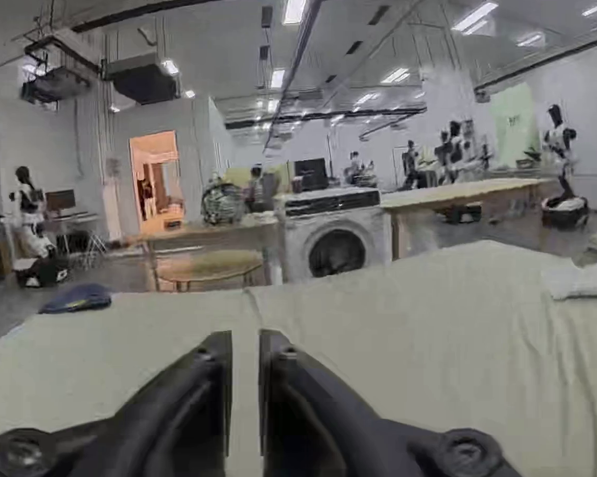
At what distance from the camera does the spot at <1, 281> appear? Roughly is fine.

approx. 9 feet

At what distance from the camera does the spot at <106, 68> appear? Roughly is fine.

approx. 14 feet

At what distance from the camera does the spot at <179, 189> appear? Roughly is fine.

approx. 21 feet

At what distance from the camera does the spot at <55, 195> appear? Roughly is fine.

approx. 14 feet

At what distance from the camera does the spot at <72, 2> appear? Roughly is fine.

approx. 11 feet

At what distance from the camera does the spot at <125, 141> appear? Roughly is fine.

approx. 19 feet

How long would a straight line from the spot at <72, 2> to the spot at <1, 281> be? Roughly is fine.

approx. 19 feet

